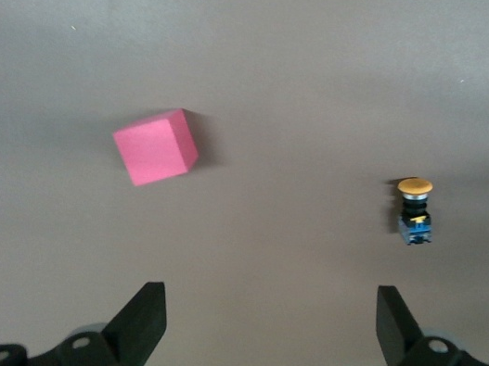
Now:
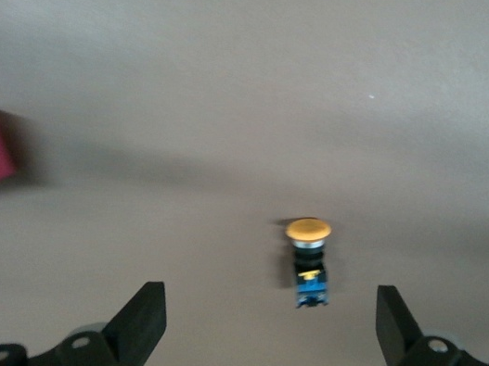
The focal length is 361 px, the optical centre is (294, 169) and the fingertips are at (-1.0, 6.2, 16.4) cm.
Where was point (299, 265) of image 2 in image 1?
[409, 213]
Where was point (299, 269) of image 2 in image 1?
[409, 216]
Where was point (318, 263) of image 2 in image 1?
[423, 211]
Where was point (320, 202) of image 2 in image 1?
[421, 165]
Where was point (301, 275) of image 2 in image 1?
[412, 220]
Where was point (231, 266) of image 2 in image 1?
[353, 218]
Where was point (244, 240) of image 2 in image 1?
[363, 197]
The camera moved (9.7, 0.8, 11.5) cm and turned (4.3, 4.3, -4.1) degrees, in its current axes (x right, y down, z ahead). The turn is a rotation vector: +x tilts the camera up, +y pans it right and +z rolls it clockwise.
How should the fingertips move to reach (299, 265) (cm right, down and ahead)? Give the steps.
Same point in image 1: (409, 213)
Lens distortion: small
Corrected for the turn = (409, 213) rotated by (-4.3, -4.3, 4.1) degrees = (377, 247)
Disparity in x = 377 - 299 = 78 px
Pixels from centre = 377 - 294 = 83 px
Depth = (focal length * move right - pixels from centre * move ahead) / disparity = (361 * 9.7 - 83 * 11.5) / 78 = (3501.7 - 954.5) / 78 = 2547.2 / 78 = 32.7 cm
Right of the camera = (x - centre x) * depth / focal length = (299 - 294) * 32.7 / 361 = 0.5 cm
Down from the camera = (y - centre y) * depth / focal length = (265 - 169) * 32.7 / 361 = 8.7 cm
From the fingertips = (right, down, depth) - fingertips = (0.5, 8.7, 32.7) - (-1.0, 6.2, 16.4) = (1.5, 2.5, 16.3) cm
Between the fingers? no
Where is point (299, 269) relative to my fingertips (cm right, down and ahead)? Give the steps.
Same point in image 1: (409, 216)
Lens distortion: small
Corrected for the turn = (409, 216) rotated by (-4.3, -4.3, 4.1) degrees = (377, 250)
Disparity in x = 377 - 299 = 78 px
Pixels from centre = 377 - 294 = 83 px
Depth = (focal length * move right - pixels from centre * move ahead) / disparity = (361 * 9.7 - 83 * 11.5) / 78 = (3501.7 - 954.5) / 78 = 2547.2 / 78 = 32.7 cm
Right of the camera = (x - centre x) * depth / focal length = (299 - 294) * 32.7 / 361 = 0.5 cm
Down from the camera = (y - centre y) * depth / focal length = (269 - 169) * 32.7 / 361 = 9.1 cm
From the fingertips = (right, down, depth) - fingertips = (0.5, 9.1, 32.7) - (-1.0, 6.2, 16.4) = (1.5, 2.9, 16.3) cm
Between the fingers? no
